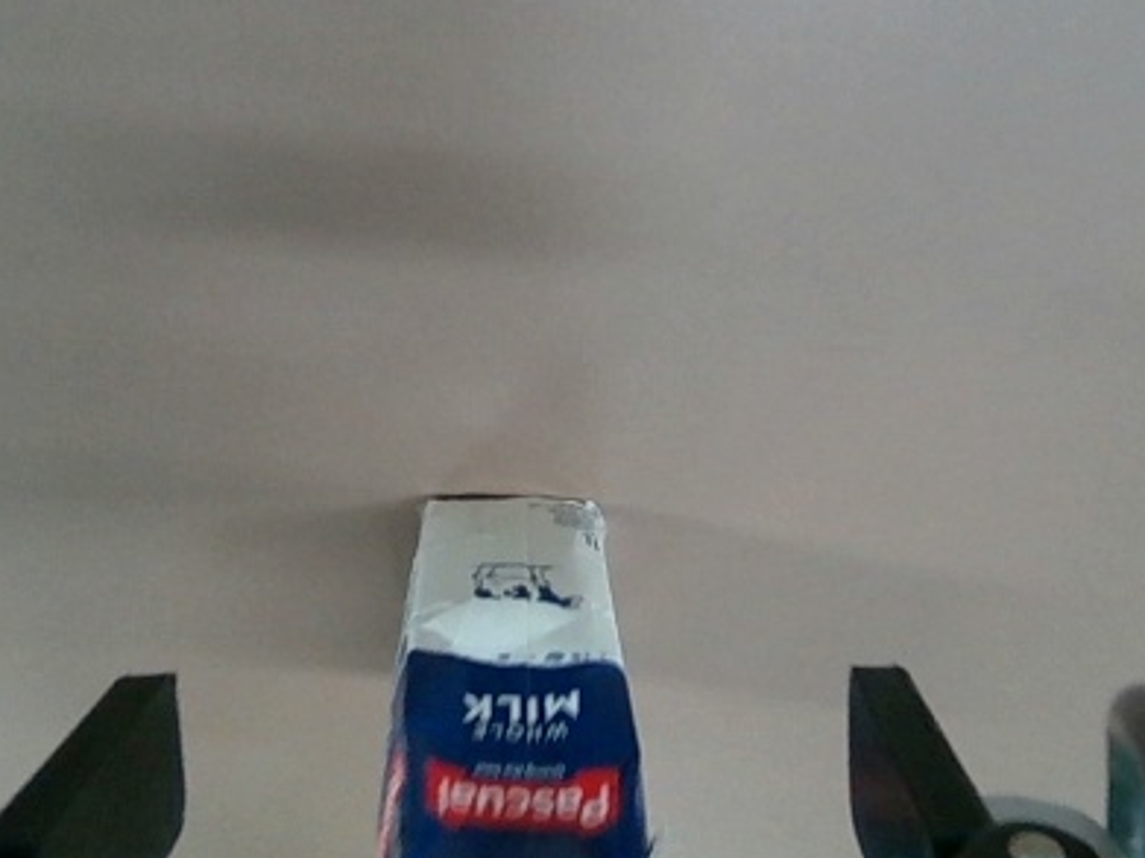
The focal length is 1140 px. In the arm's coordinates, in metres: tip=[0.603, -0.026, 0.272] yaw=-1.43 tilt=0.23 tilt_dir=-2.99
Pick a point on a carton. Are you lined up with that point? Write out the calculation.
Carton: at (513, 818)
Going straight down, the gripper lands at: (550, 183)
Error right in the picture ≈ -0.010 m
Error up in the picture ≈ -0.132 m
Picture right, in the arm's axes = (cos(yaw), sin(yaw)) = (cos(-1.43), sin(-1.43)) = (0.140, -0.990)
Picture up, in the arm's axes = (-sin(yaw), cos(yaw)) = (0.990, 0.140)
Move = error right × picture right + error up × picture up = -0.010 × (0.140, -0.990) + (-0.132) × (0.990, 0.140) = (-0.132, -0.009) m
New position = tip + move = (0.603, -0.026) + (-0.132, -0.009) = (0.471, -0.035) m
Distance to move = √((-0.132)² + (-0.009)²) = 0.132 m
Lined up (within 0.02 m)? 0.132 ≥ 0.02, so no
